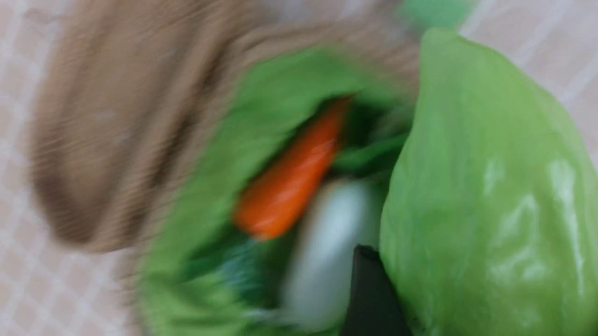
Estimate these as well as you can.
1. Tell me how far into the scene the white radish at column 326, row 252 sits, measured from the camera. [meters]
0.294m
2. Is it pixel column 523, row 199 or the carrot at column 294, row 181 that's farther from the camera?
the carrot at column 294, row 181
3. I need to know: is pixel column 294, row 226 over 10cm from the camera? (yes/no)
yes
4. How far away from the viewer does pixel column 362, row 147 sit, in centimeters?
28.2cm
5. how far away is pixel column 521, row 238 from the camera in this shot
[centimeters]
8.3cm
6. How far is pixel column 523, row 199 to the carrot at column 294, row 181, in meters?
0.202m
